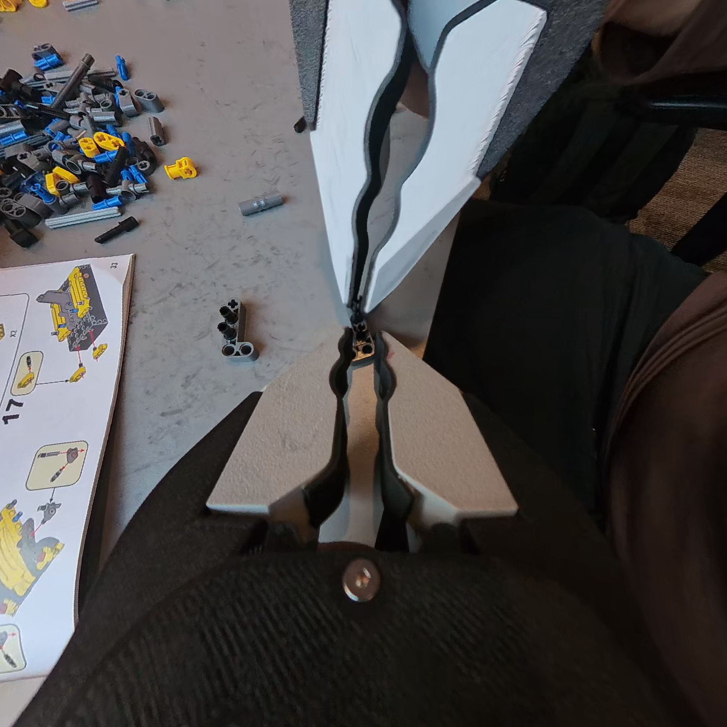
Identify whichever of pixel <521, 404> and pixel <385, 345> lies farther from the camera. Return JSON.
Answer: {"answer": "pixel <521, 404>"}
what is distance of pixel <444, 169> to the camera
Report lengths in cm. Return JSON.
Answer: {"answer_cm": 10.3}
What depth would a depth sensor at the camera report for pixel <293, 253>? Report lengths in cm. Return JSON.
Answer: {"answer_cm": 17.0}
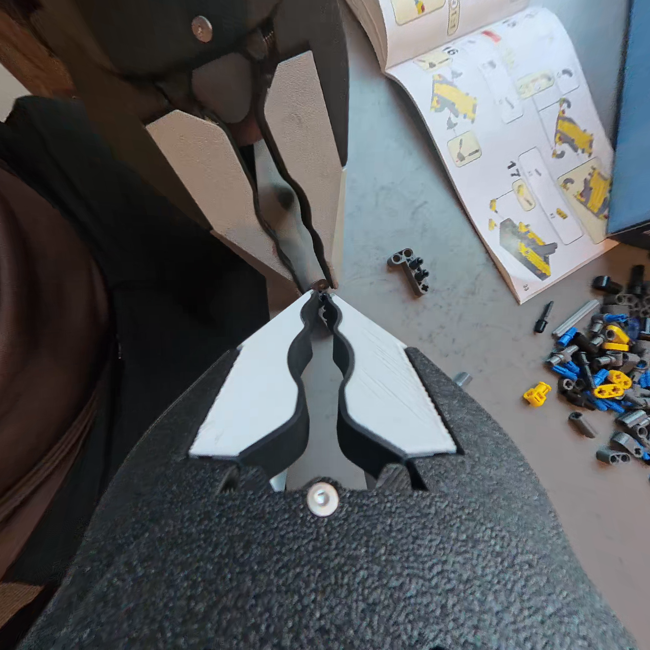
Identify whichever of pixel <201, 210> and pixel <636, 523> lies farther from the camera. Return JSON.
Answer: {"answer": "pixel <636, 523>"}
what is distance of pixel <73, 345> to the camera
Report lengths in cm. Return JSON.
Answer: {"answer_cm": 21.2}
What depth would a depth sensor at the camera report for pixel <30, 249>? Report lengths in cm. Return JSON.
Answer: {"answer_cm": 20.0}
